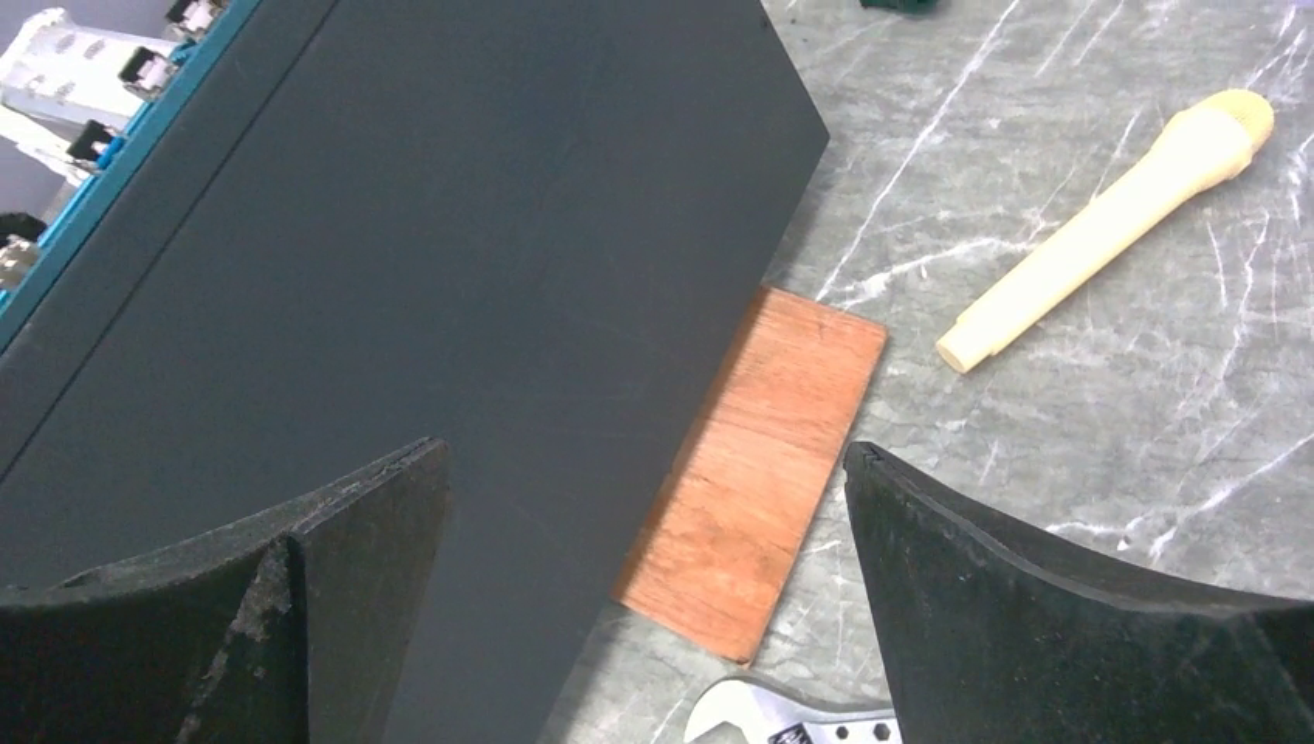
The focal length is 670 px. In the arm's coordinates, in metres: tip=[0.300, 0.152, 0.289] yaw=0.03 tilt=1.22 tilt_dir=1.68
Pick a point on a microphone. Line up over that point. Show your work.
Microphone: at (1206, 146)
Where the gripper would land: (755, 551)
Gap right in the image ≈ 0.273 m
Gap up in the image ≈ 0.221 m
Image right, in the arm's axes = (cos(yaw), sin(yaw)) = (cos(0.03), sin(0.03)) = (1.000, 0.030)
Image up, in the arm's axes = (-sin(yaw), cos(yaw)) = (-0.030, 1.000)
Move = gap right × image right + gap up × image up = 0.273 × (1.000, 0.030) + 0.221 × (-0.030, 1.000) = (0.266, 0.229) m
Target = tip + move = (0.300, 0.152) + (0.266, 0.229) = (0.566, 0.381) m
Distance to move = √(0.266² + 0.229²) = 0.351 m
Lined up to begin with (within 0.02 m)? 0.351 ≥ 0.02, so no
